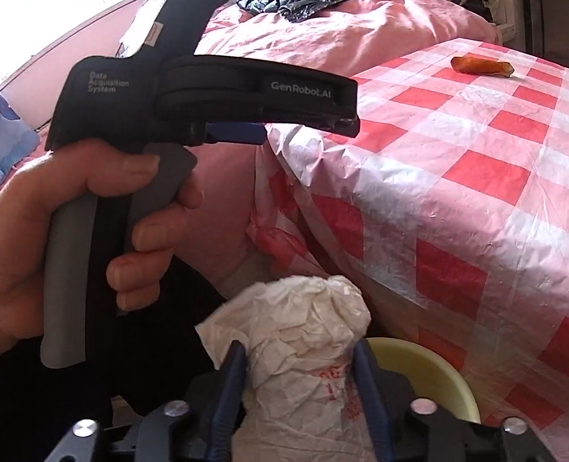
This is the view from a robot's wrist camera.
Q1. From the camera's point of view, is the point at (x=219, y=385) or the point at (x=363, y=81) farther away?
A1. point at (x=363, y=81)

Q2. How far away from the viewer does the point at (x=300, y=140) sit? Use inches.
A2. 11.2

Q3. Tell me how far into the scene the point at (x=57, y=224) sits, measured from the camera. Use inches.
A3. 4.1

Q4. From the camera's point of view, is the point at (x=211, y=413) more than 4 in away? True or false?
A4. False.

